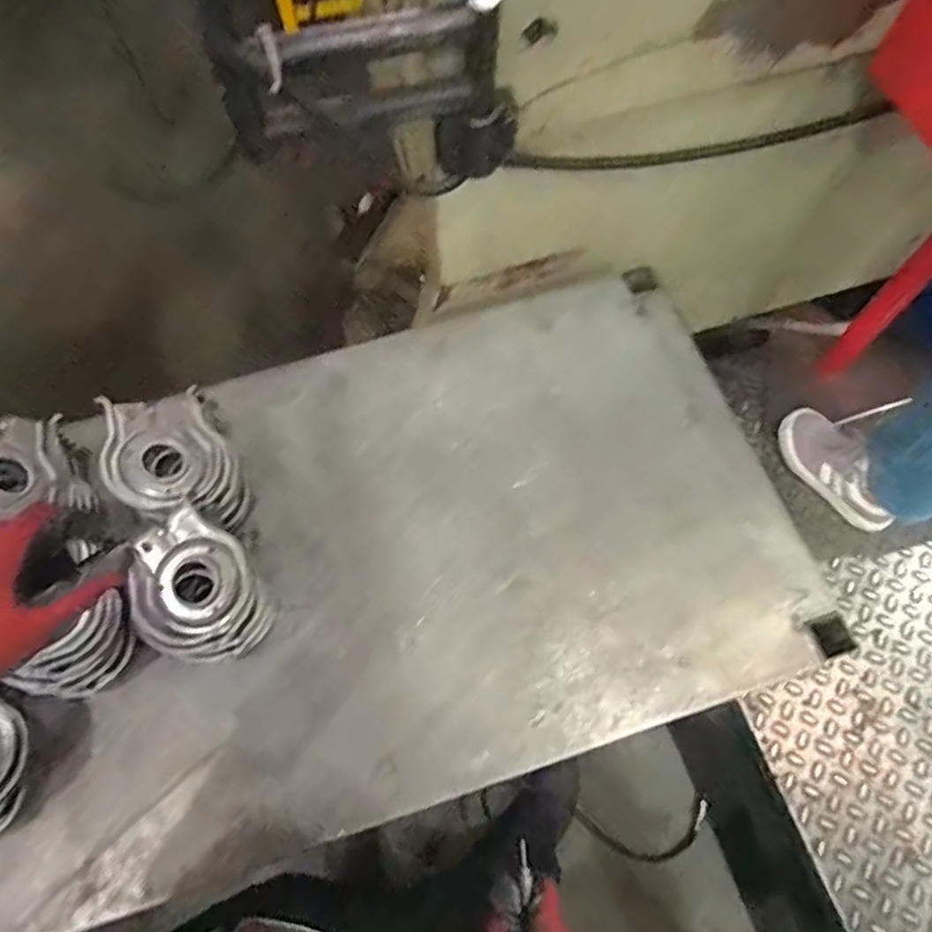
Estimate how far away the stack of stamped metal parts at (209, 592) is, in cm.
61.8
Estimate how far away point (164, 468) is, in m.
0.608
